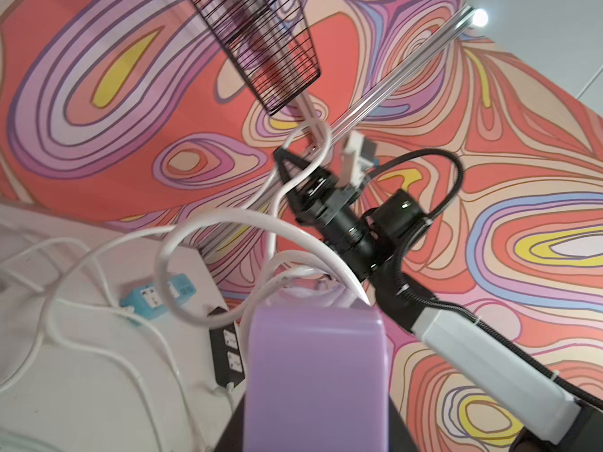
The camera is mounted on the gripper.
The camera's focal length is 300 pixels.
The distance from the camera to pixel (344, 43) exceeds that to pixel (168, 376) by 17.5 centimetres.
Pixel (87, 36) appears at a camera distance of 39.4 centimetres.
The actual distance between pixel (168, 376) and pixel (204, 19) is close to 49.2 centimetres.
From the viewpoint of this photo, pixel (535, 130) is 68.1 centimetres away.
From the lens, pixel (133, 288) is about 53.7 centimetres away.
